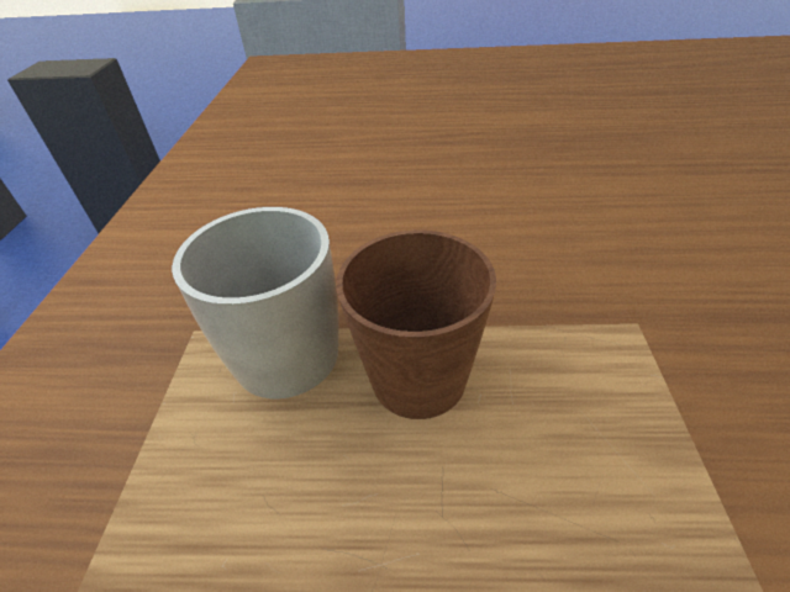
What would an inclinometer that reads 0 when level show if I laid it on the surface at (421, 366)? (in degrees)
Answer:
83 degrees
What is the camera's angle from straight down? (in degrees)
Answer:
46 degrees
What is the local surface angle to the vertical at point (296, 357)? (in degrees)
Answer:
5 degrees
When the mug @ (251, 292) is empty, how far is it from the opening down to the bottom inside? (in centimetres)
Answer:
7.8 cm
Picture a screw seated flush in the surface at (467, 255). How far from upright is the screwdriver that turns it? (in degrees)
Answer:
84 degrees
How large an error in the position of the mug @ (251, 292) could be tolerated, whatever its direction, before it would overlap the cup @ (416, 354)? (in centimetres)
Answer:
0.8 cm
